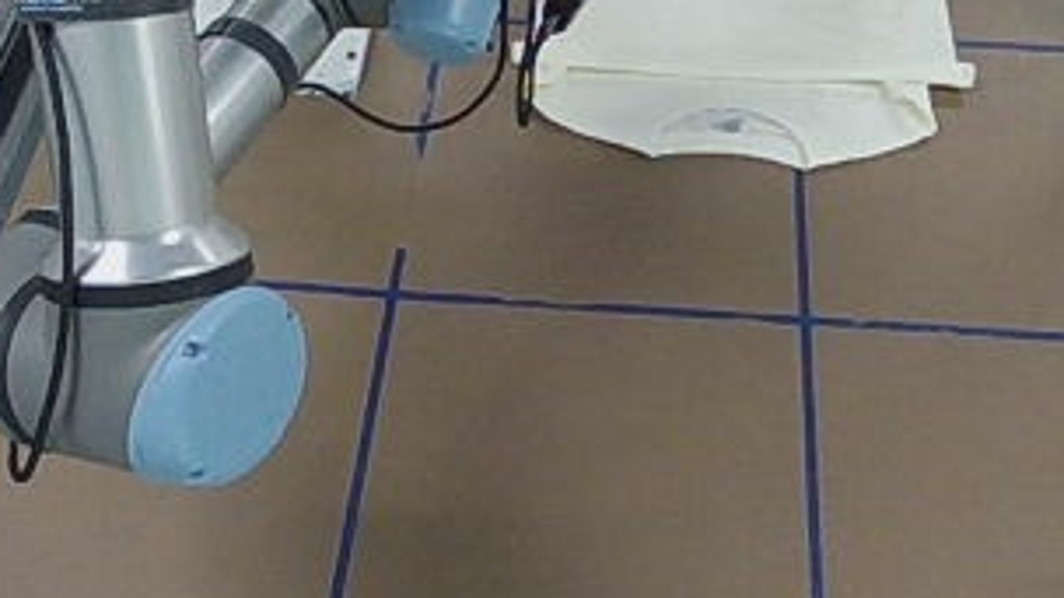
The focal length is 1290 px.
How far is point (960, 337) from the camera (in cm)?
122.8
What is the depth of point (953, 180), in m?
1.35
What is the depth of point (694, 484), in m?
1.14
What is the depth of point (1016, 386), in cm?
119.3
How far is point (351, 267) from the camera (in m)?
1.27
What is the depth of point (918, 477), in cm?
114.4
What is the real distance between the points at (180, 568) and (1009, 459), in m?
0.73
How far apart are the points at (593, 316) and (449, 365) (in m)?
0.15
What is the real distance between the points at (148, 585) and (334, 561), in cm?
15.4
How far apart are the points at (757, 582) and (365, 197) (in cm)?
56.1
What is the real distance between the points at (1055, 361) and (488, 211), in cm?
56.8
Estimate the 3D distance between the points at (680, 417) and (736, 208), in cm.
25.9
